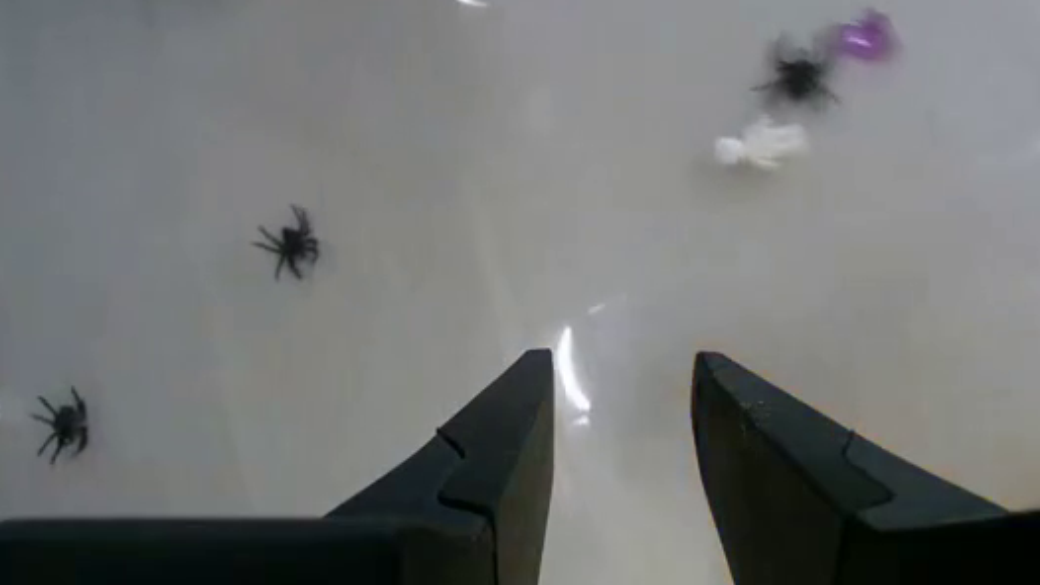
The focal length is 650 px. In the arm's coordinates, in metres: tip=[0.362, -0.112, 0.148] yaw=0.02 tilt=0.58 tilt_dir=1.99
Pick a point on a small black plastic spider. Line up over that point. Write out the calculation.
Small black plastic spider: at (293, 250)
Where the gripper would land: (696, 390)
Offset right in the image ≈ -0.177 m
Offset up in the image ≈ 0.062 m
Image right, in the arm's axes = (cos(yaw), sin(yaw)) = (cos(0.02), sin(0.02)) = (1.000, 0.020)
Image up, in the arm's axes = (-sin(yaw), cos(yaw)) = (-0.020, 1.000)
Move = offset right · image right + offset up · image up = -0.177 · (1.000, 0.020) + 0.062 · (-0.020, 1.000) = (-0.178, 0.058) m
Target = tip + move = (0.362, -0.112) + (-0.178, 0.058) = (0.184, -0.054) m
Length of the move = √((-0.178)² + 0.058²) = 0.187 m
Lined up before the move (within 0.02 m)? 0.187 ≥ 0.02, so no
